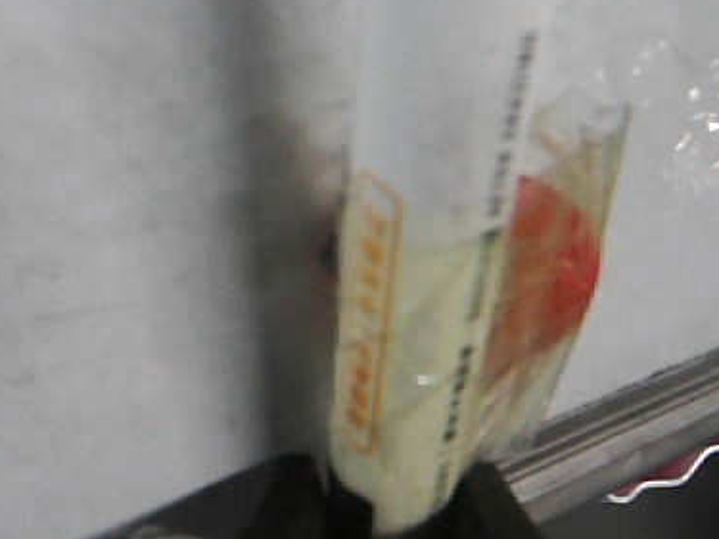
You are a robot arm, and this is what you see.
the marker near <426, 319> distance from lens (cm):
8.5
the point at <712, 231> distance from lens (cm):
16.0
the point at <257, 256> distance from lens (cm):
11.6
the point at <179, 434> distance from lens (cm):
12.1
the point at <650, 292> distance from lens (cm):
15.8
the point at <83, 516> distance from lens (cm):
11.8
